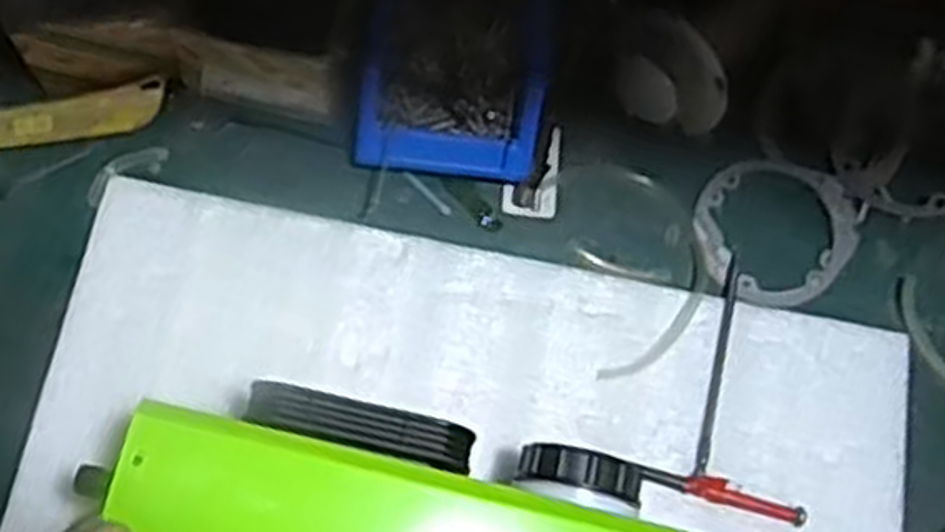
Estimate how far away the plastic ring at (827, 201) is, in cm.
73.3
